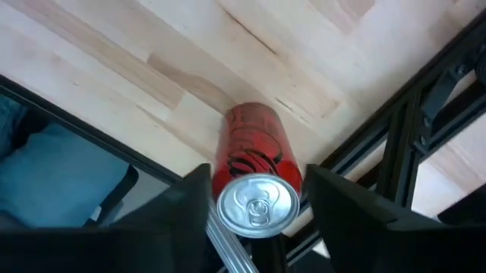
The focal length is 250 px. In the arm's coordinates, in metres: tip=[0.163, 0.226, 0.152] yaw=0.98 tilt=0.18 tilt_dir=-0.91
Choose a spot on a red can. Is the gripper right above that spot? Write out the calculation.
Red can: at (254, 178)
Going straight down, the gripper lands at: (261, 73)
Gap right in the image ≈ -0.004 m
Gap up in the image ≈ -0.029 m
Image right, in the arm's axes = (cos(yaw), sin(yaw)) = (cos(0.98), sin(0.98)) = (0.557, 0.830)
Image up, in the arm's axes = (-sin(yaw), cos(yaw)) = (-0.830, 0.557)
Move = gap right × image right + gap up × image up = -0.004 × (0.557, 0.830) + (-0.029) × (-0.830, 0.557) = (0.022, -0.019) m
New position = tip + move = (0.163, 0.226) + (0.022, -0.019) = (0.185, 0.207) m
Length of the move = √(0.022² + (-0.019)²) = 0.029 m
Lined up (within 0.02 m)? 0.029 ≥ 0.02, so no
